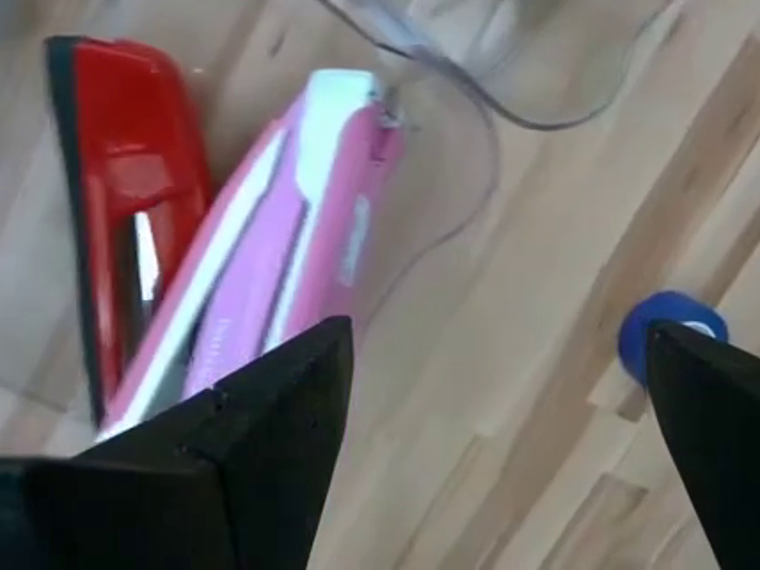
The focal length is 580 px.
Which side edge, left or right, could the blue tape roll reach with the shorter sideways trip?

right

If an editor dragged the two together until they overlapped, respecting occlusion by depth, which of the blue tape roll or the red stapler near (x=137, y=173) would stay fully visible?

the red stapler

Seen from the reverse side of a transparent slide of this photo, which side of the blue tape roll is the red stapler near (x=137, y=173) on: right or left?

right

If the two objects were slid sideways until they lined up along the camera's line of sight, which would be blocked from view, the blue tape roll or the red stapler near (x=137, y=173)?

the blue tape roll

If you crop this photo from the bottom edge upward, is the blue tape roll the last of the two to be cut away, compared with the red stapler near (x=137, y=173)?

no

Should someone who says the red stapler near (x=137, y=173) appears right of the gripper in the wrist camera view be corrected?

yes

